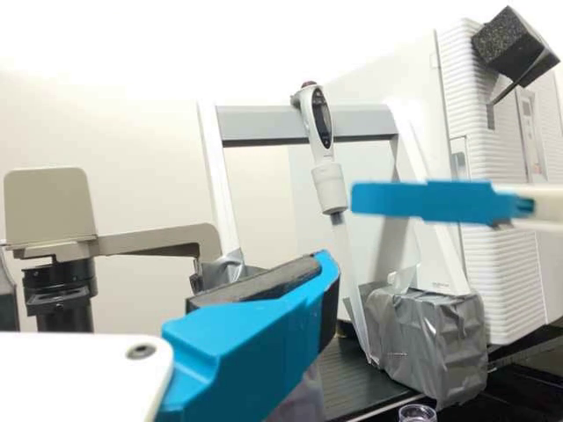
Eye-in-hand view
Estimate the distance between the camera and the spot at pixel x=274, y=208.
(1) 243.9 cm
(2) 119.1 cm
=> (2)
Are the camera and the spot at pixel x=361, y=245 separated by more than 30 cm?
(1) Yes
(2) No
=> (1)
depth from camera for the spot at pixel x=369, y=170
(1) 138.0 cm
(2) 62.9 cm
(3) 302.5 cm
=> (2)
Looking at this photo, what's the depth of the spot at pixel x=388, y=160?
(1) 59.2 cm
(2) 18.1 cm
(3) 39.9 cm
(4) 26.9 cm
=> (1)
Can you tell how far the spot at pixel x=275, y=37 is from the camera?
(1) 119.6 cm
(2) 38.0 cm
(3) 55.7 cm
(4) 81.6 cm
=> (1)
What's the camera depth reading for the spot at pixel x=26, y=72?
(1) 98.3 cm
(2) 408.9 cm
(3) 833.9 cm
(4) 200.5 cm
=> (1)
